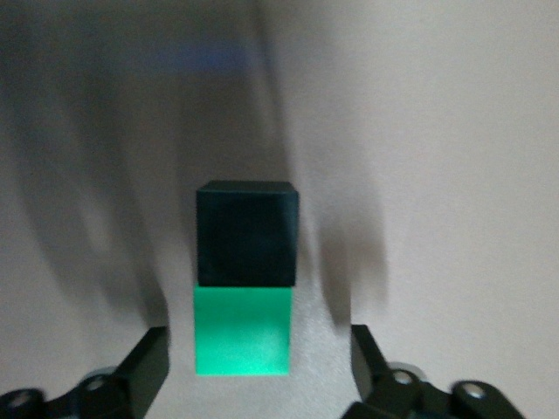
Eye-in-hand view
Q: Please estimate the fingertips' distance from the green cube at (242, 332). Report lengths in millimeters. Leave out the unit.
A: 41
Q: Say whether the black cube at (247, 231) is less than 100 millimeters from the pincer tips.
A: yes
